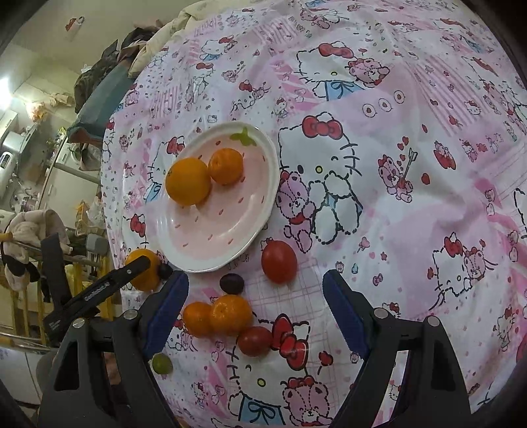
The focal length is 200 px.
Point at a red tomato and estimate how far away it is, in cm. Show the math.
Pixel: (279, 260)
Edge pixels: (279, 240), (279, 284)
Apparent size = 284 - 240 = 44 px
True size: about 4.0 cm
Distance = focal length * true size / apparent size = 200 * 4.0 / 44 = 18.2 cm
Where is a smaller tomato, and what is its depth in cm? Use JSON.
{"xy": [254, 340], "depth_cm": 16.0}
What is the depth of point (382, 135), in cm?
16.0
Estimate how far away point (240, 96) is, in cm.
27.5
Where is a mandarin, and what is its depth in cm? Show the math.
Pixel: (226, 165)
Edge pixels: (225, 147), (225, 185)
Apparent size = 185 - 147 = 38 px
True size: about 4.6 cm
Distance = focal length * true size / apparent size = 200 * 4.6 / 38 = 24.2 cm
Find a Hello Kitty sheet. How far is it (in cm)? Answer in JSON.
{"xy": [395, 204], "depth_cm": 14.9}
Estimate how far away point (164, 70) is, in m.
0.446
